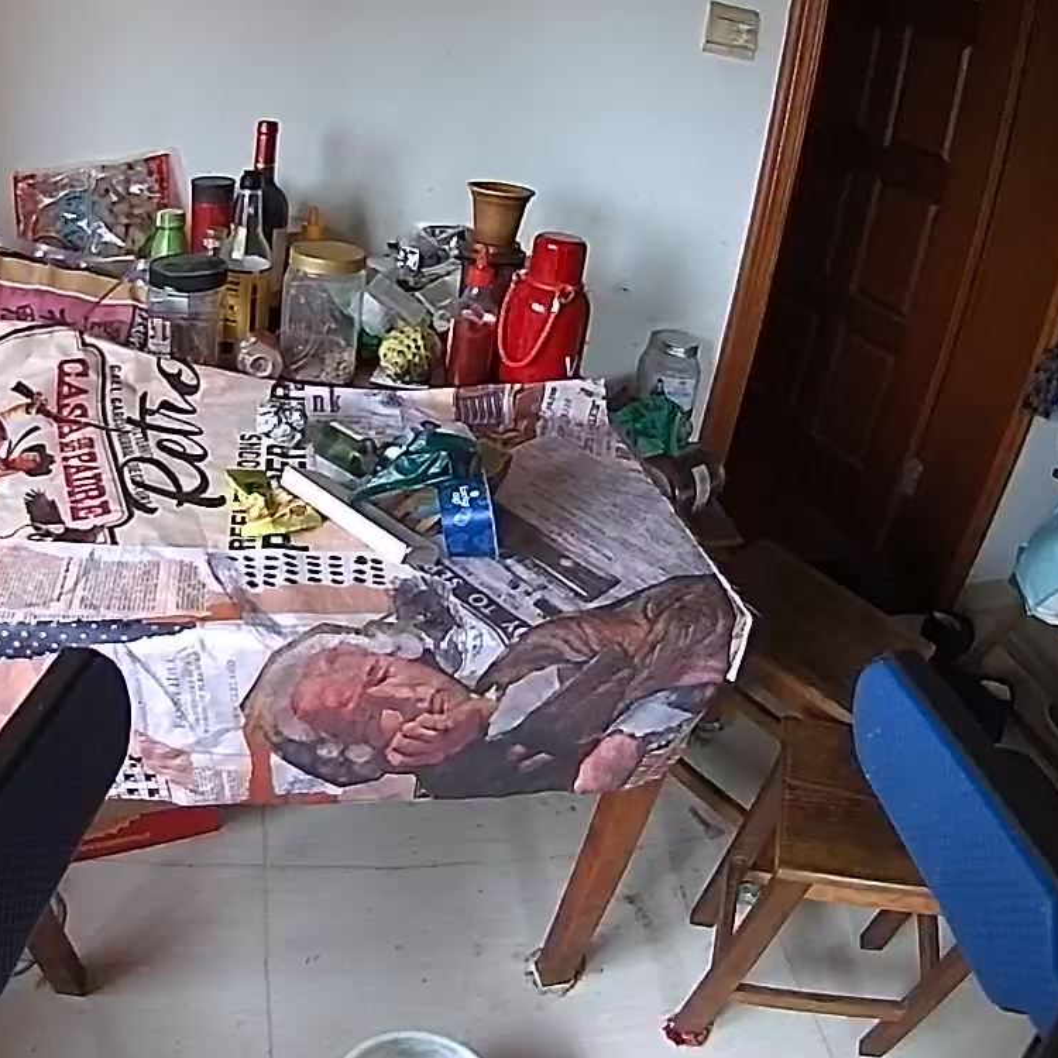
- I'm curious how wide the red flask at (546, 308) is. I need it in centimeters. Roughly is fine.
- 10cm.
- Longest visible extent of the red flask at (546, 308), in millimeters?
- 174mm.
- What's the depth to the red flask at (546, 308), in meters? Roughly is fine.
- 1.01m.
